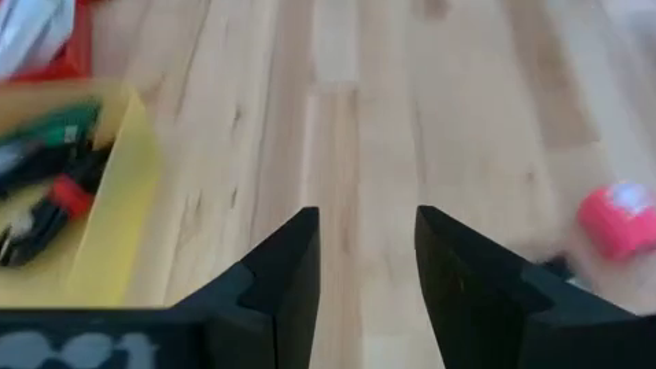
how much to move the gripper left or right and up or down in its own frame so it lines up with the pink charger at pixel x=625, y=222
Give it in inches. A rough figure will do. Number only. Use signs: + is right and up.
[6, -3]
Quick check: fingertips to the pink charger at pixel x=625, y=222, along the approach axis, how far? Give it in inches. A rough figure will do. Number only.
5
